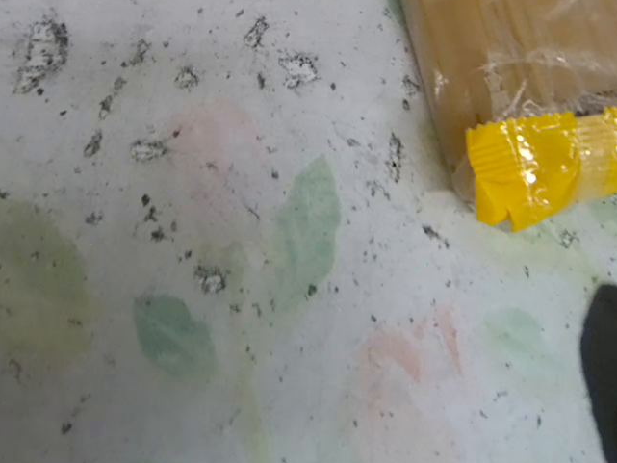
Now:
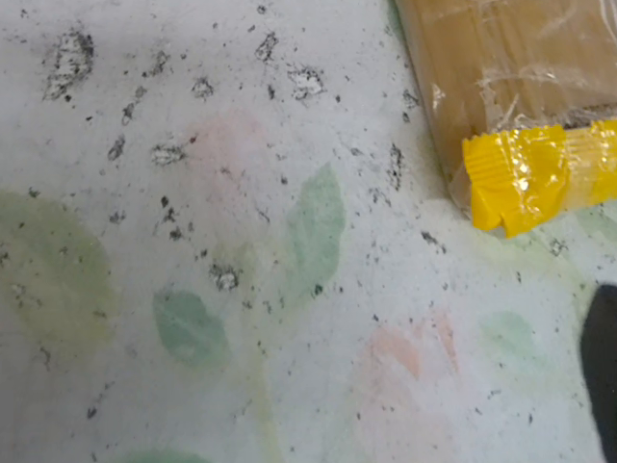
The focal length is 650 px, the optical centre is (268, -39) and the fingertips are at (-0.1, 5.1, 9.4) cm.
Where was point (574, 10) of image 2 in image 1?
out of view
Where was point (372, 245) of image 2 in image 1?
[369, 242]
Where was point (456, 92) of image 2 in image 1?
[460, 78]
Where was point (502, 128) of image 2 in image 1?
[509, 116]
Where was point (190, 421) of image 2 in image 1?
[173, 433]
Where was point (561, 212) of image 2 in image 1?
[572, 203]
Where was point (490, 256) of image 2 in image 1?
[496, 251]
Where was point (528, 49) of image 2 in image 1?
[537, 31]
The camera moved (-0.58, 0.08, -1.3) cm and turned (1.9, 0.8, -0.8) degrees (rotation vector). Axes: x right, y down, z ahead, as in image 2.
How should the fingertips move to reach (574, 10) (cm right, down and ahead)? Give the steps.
In image 1: out of view, so can't triangulate
Estimated depth ≈ 21.3 cm
Right of the camera = (x − centre x) × depth / focal length = (574 − 268) × 21.3 / 650 = 10.0 cm
Down from the camera = (y − centre y) × depth / focal length = (10 − (-39)) × 21.3 / 650 = 1.6 cm
Offset = (right, down, depth) − fingertips = (10.0, 1.6, 21.3) − (-0.1, 5.1, 9.4) = (10.1, -3.5, 11.9) cm
Would closing now pinch that exact spot? no
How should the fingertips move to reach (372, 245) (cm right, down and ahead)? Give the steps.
In image 1: (369, 242)
Lens distortion: small
Corrected for the turn = (369, 242) rotated by (-1.9, -0.8, 0.8) degrees = (357, 269)
Shift in y = 269 − 245 = 24 px
Pixels from centre = 269 − (-39) = 308 px
Depth = (focal length × move down − pixels from centre × move ahead) / shift = (650 × 0.08 − 308 × (-1.3)) / 24 = (52 − (-400.4)) / 24 = 452.4 / 24 = 18.8 cm
Right of the camera ≈ 3.0 cm
Down from the camera ≈ 7.7 cm
Offset = (right, down, depth) − fingertips = (3.0, 7.7, 18.8) − (-0.1, 5.1, 9.4) = (3.1, 2.6, 9.4) cm
Would closing now pinch that exact spot? no
